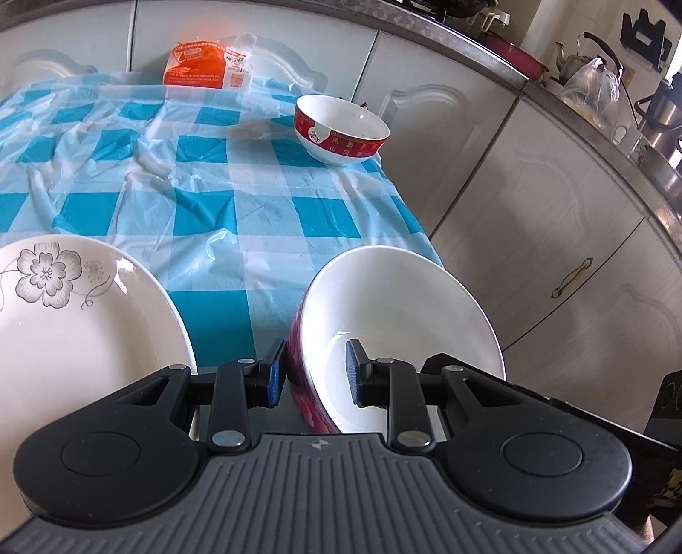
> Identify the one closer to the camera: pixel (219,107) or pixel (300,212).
Closer: pixel (300,212)
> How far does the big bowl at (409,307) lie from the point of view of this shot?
Roughly 19.3 cm.
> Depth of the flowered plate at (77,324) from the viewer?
I'd say 13.7 cm.
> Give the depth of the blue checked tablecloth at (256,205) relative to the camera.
It's about 27.0 cm away.
